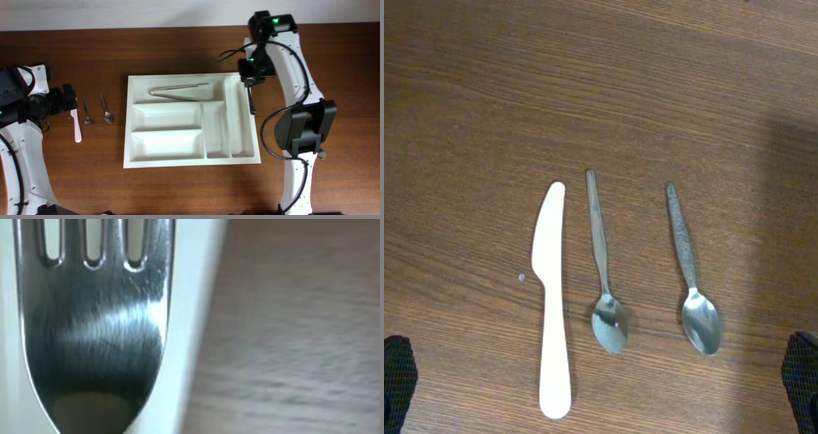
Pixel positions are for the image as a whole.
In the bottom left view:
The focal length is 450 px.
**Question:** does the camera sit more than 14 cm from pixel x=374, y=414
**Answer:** Yep

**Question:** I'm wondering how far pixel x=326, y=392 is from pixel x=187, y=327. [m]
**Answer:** They're about 0.078 m apart.

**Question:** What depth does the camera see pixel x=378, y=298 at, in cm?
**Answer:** It's roughly 21.8 cm from the lens.

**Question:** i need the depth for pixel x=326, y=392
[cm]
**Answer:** Looks like 24.2 cm.

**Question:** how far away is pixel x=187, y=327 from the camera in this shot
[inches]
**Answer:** About 8.6 in.

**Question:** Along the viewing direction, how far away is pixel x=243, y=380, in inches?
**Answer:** Maybe 9.3 in.

